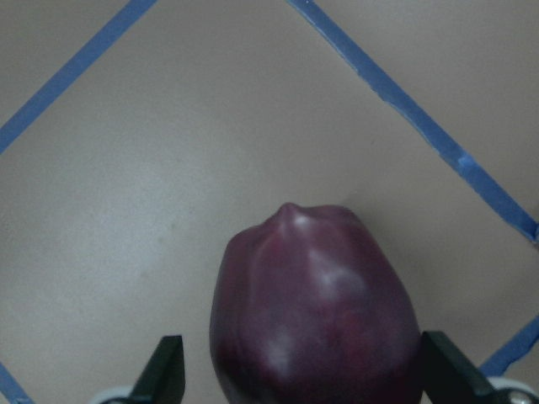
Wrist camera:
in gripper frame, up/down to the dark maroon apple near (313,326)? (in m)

0.021 metres up

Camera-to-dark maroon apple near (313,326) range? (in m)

roughly 0.128 metres

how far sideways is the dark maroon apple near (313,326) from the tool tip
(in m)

0.002 metres to the right

